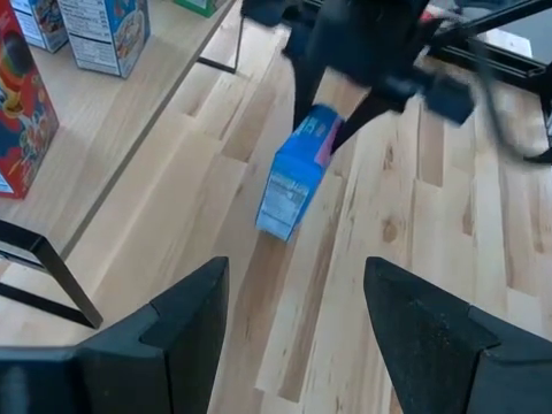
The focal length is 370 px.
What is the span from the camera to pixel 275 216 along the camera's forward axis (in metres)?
0.37

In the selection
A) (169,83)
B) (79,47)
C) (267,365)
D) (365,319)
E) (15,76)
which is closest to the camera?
(15,76)

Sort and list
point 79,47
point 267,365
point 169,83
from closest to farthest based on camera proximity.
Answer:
point 79,47, point 169,83, point 267,365

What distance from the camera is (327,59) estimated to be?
239mm

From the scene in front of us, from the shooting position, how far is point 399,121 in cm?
58.5

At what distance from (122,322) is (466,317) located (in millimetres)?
63

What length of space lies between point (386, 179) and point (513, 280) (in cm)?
20.1

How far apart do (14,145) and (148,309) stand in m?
0.21

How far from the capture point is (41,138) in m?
0.26

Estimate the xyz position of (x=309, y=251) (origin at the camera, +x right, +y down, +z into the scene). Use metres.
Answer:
(0.039, 0.052, 0.436)

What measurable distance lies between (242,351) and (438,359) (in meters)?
0.32

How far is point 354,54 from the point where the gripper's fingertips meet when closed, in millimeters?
168

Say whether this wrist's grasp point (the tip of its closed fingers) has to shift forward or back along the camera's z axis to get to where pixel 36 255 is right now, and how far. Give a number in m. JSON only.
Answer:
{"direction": "forward", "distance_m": 0.090}

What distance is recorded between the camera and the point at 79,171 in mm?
264

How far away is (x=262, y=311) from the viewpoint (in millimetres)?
389

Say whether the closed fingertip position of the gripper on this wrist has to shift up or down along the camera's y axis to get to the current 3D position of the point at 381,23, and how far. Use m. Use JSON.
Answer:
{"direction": "up", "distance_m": 0.129}

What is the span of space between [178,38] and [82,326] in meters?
0.29

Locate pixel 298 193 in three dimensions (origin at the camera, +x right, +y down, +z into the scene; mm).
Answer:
(20, -12, 330)

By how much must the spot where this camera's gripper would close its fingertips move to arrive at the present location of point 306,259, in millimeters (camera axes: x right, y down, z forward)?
(27, 40, 321)

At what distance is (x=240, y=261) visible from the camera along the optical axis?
1.353 feet

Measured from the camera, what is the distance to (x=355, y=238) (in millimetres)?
457

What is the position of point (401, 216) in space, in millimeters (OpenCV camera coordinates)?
(164, 13, 490)

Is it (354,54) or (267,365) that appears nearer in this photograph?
(354,54)

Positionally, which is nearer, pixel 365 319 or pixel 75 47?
pixel 75 47

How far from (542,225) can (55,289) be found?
620 millimetres

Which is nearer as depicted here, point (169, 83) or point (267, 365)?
point (169, 83)

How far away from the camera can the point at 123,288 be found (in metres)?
0.37
